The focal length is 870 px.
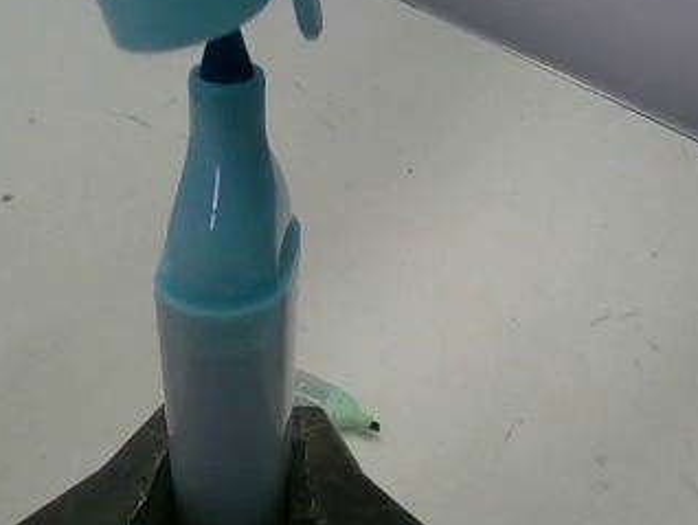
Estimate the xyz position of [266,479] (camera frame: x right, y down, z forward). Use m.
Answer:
(-0.010, 0.026, 0.102)

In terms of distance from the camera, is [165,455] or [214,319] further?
[165,455]

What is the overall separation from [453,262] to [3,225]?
0.277 meters

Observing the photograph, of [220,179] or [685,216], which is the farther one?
[685,216]

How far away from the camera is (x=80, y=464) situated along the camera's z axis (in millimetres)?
406

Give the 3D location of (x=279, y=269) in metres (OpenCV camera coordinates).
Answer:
(-0.007, 0.001, 0.088)

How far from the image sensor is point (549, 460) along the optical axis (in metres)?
0.469

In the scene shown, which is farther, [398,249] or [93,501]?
[398,249]

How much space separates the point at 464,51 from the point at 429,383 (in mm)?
338

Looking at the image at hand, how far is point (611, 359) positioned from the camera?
528mm

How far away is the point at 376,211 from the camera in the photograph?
57.2 cm

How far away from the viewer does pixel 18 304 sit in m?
0.462

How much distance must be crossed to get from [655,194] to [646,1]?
0.176 meters

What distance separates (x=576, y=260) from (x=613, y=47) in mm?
258

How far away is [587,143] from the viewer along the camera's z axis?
2.200 ft

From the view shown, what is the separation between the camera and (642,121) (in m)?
0.708

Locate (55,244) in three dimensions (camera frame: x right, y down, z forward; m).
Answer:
(-0.172, -0.010, 0.496)

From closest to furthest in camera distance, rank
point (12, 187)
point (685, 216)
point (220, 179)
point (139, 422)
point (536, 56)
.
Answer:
point (220, 179) < point (139, 422) < point (12, 187) < point (685, 216) < point (536, 56)

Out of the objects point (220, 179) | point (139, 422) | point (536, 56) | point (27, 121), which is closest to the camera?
point (220, 179)

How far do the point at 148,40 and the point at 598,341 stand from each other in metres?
0.500

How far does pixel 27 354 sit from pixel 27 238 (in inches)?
3.29

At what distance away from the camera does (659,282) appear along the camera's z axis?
58.4 centimetres

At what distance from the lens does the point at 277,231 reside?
87 millimetres
